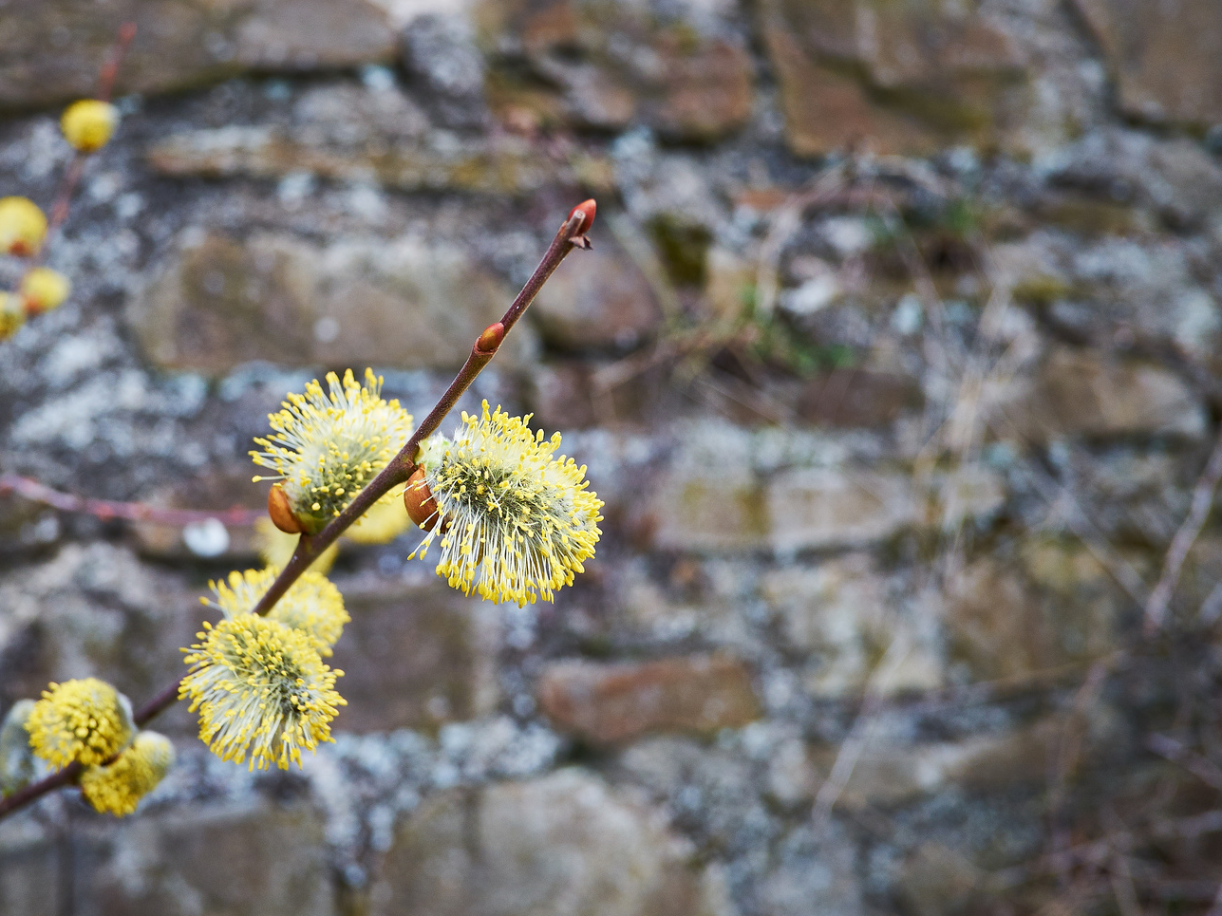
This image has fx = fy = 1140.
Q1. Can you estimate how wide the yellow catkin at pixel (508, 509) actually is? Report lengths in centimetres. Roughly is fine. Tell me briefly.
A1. My estimate is 3 centimetres.

